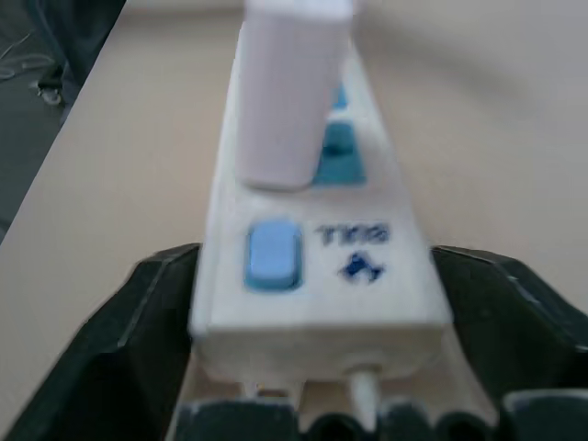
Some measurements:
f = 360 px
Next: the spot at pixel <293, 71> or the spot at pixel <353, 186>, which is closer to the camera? It's the spot at pixel <293, 71>.
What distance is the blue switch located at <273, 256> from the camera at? Estimated at 8.1 centimetres.
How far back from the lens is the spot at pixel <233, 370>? Estimated at 8.3 centimetres.
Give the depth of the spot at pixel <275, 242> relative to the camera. The camera is 8.3 centimetres from the spot at pixel <275, 242>.
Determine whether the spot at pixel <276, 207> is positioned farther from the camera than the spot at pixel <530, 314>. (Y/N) Y
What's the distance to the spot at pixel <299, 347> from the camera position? Roughly 7.8 centimetres from the viewpoint.
